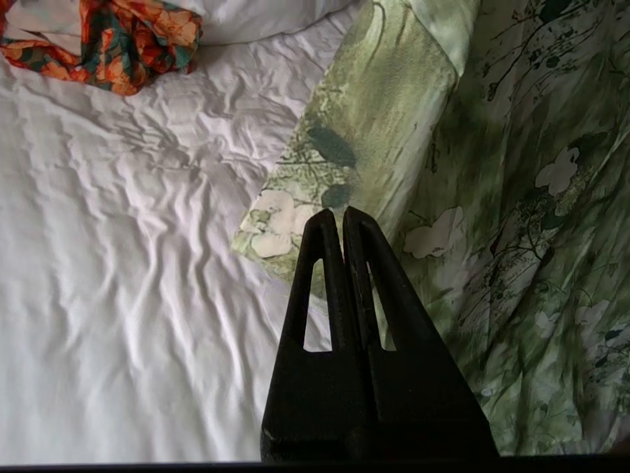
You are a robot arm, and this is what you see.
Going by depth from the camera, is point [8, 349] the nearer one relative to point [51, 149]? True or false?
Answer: True
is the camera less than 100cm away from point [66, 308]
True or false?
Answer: True
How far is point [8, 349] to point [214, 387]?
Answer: Looks like 26.9cm.
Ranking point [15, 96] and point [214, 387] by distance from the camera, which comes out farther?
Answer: Point [15, 96], it's more distant.
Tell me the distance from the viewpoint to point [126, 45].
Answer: The camera is 81.0cm from point [126, 45].
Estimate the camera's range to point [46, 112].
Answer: Close to 77.2cm.
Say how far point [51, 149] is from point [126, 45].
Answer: About 25.3cm apart.
